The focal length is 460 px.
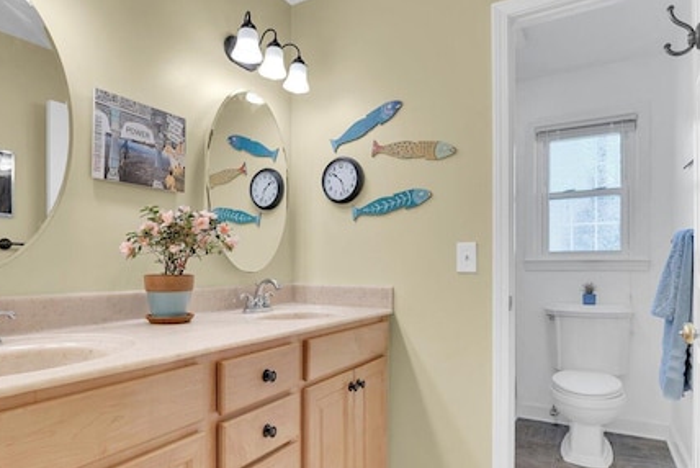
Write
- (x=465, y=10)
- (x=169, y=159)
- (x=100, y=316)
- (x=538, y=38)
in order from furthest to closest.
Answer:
(x=538, y=38)
(x=465, y=10)
(x=169, y=159)
(x=100, y=316)

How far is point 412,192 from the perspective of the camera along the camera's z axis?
2.07 meters

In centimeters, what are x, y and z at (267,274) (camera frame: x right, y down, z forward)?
(-41, 20, 219)

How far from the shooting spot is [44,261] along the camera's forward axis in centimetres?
130

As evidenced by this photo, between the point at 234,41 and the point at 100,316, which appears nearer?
the point at 100,316

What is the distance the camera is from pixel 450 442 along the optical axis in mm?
1925

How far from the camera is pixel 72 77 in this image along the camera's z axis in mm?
1417

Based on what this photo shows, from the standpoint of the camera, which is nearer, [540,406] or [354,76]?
[354,76]

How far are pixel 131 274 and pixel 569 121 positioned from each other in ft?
9.76

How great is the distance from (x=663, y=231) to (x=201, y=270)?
110 inches

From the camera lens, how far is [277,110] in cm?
234

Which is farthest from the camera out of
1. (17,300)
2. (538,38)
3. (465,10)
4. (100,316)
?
(538,38)

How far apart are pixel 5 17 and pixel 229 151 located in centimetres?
90

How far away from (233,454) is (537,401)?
2.68 meters

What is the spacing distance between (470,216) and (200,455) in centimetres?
139

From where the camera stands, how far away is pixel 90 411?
2.66ft

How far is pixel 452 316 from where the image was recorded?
77.1 inches

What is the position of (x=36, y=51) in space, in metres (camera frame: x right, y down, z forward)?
(-0.92, -0.53, 1.32)

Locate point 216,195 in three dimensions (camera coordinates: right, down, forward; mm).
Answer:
(-575, -159, 1933)

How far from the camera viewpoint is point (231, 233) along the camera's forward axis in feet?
6.20

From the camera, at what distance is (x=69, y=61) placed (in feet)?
4.63

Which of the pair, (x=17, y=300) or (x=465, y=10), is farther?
(x=465, y=10)

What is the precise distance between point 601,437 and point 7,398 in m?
2.81
